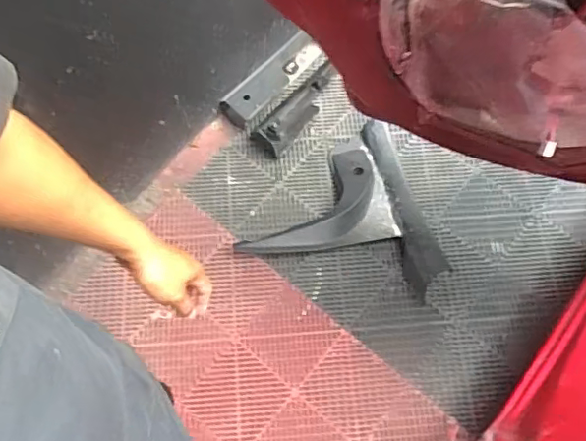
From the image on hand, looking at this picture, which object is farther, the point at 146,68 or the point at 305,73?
the point at 305,73

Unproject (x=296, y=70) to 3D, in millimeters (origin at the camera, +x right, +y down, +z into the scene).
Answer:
(11, -486, 1798)

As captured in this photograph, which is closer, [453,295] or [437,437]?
[437,437]

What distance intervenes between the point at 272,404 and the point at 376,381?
0.27 m

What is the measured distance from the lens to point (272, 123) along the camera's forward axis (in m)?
1.68

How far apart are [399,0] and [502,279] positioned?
1.01 meters

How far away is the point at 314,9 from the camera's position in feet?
2.86

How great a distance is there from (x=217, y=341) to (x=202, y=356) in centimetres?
5.5

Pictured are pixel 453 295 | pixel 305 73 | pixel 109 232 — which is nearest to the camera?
pixel 109 232

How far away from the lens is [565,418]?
0.94 metres

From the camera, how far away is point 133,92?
53.42 inches

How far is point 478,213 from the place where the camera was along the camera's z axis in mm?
1598

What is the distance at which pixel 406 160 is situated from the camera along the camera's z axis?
1.63 m

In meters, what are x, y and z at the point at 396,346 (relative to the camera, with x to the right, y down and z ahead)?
(0.268, 0.327, 1.435)

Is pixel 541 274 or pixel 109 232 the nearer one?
pixel 109 232

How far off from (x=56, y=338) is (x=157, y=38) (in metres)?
1.03

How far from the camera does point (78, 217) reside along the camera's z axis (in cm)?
55.4

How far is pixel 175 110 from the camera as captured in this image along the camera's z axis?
1509 mm

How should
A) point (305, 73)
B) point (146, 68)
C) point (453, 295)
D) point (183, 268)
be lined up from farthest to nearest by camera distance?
point (305, 73), point (453, 295), point (146, 68), point (183, 268)

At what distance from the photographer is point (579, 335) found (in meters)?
1.13

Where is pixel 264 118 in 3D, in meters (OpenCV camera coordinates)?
(-0.087, -0.317, 1.731)

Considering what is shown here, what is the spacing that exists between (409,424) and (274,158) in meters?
0.82

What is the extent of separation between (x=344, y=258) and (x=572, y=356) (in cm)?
61.9
